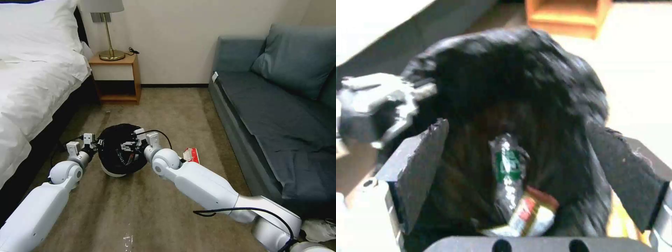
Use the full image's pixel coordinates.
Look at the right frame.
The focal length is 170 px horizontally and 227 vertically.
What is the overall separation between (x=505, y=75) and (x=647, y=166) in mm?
214

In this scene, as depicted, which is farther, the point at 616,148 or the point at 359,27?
the point at 359,27

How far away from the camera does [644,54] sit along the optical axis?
2.363ft

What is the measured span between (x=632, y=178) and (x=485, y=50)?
201 millimetres

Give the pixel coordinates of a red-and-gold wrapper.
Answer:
[532,213]

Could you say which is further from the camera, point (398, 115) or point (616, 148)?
point (398, 115)

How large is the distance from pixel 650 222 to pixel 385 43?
700 mm

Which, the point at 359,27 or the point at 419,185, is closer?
the point at 419,185

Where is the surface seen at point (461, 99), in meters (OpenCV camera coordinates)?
(-0.075, -0.035, 0.295)

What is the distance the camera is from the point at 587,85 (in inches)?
7.56

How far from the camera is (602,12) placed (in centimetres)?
92.6

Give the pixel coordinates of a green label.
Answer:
(508, 168)

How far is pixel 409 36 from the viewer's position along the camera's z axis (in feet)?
2.032

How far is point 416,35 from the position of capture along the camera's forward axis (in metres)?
0.643

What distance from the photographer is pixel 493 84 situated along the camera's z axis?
282 mm

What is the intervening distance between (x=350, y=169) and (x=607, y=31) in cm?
122.0

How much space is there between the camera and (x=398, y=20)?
0.508m

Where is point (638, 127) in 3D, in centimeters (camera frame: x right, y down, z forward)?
(42.4, 0.2, 53.5)

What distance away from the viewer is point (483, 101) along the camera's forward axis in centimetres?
31.1
